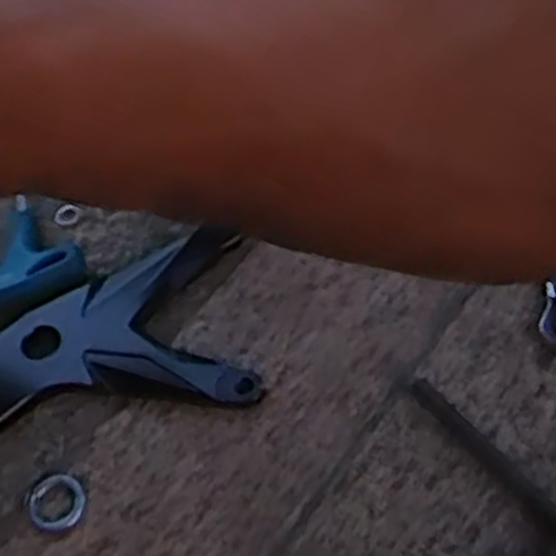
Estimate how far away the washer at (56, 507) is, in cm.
36.9
